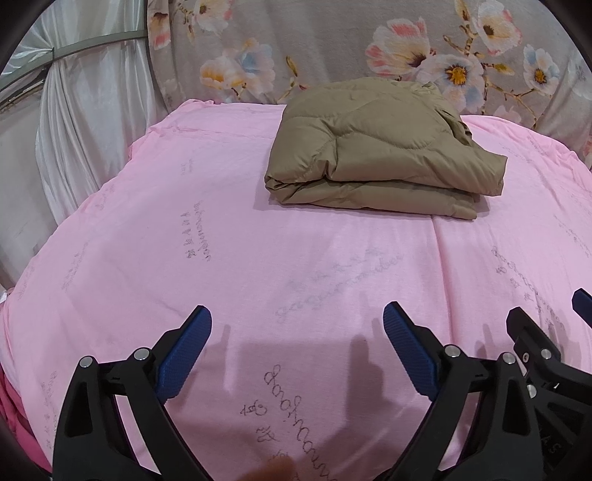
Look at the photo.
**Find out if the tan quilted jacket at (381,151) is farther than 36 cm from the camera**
No.

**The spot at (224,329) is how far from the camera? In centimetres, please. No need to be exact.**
14

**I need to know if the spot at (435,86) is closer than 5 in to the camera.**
No.

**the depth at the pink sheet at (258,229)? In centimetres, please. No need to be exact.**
22

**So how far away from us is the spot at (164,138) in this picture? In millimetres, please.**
483

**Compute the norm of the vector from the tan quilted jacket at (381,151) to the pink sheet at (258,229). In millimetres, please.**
138

